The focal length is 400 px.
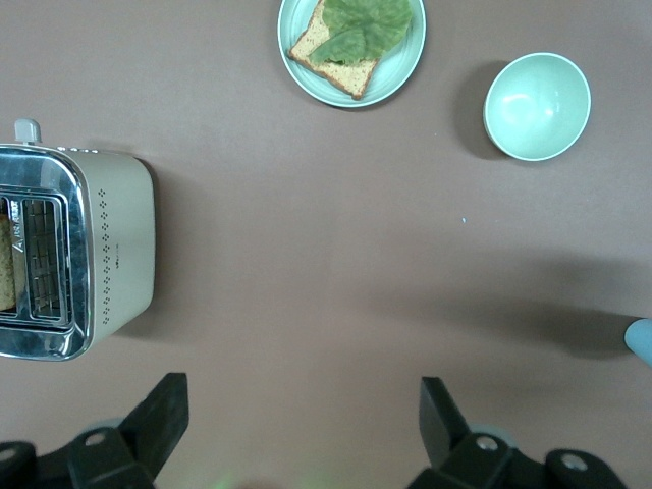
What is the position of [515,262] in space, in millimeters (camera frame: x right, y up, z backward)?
(284, -20, -599)

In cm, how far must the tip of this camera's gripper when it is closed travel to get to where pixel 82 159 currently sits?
42.5

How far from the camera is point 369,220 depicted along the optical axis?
59.5 cm

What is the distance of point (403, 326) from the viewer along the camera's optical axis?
624mm

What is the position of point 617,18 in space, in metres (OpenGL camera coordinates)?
(0.390, 0.311, -0.531)

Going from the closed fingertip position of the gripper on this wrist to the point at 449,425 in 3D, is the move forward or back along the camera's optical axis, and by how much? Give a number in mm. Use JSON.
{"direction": "back", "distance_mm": 48}

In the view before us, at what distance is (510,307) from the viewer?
612 millimetres

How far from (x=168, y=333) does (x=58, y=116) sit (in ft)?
1.20

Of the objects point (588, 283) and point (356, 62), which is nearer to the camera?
point (356, 62)

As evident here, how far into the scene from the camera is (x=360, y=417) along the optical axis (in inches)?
25.86

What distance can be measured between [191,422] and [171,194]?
0.39 m

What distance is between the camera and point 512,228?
58.9 centimetres

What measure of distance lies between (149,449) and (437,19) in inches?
23.57

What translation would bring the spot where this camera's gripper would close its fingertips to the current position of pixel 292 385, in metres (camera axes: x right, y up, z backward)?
(-0.050, -0.163, -0.486)

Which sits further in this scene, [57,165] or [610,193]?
[610,193]

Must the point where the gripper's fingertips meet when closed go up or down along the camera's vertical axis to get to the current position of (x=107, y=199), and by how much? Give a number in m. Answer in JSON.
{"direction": "up", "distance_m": 0.121}

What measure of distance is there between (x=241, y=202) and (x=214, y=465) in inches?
18.17

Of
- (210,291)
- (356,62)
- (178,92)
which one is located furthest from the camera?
(210,291)

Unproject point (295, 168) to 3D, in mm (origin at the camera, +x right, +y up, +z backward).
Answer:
(-49, 119, -584)

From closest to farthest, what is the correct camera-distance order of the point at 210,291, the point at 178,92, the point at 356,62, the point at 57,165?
the point at 57,165, the point at 356,62, the point at 178,92, the point at 210,291

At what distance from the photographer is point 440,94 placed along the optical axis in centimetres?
55.7

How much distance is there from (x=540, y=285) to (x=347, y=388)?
0.34 m

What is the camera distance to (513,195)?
580mm

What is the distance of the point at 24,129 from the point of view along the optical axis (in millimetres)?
463

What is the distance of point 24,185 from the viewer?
421mm

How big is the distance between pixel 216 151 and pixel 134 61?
0.554 ft
